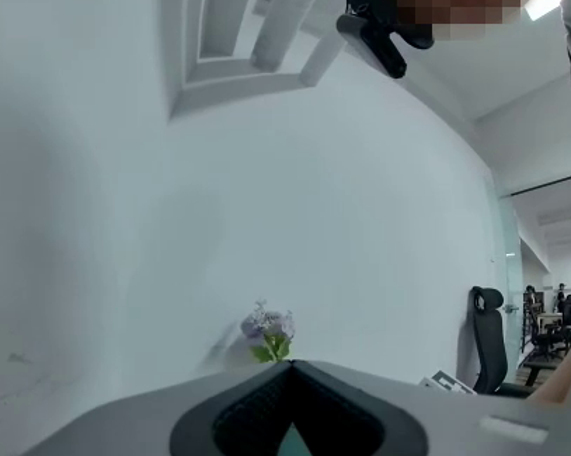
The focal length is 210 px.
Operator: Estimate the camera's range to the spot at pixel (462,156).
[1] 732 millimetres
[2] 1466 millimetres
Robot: [2] 1466 millimetres
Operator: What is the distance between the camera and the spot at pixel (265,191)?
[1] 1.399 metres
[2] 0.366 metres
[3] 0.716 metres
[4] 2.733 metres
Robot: [3] 0.716 metres
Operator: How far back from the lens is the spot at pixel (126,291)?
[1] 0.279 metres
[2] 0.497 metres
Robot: [2] 0.497 metres
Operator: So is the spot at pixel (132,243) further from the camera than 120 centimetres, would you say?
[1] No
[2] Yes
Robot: [1] No
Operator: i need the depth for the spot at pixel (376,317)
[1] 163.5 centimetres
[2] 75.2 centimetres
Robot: [2] 75.2 centimetres
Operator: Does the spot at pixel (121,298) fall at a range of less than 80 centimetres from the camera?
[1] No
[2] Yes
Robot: [2] Yes
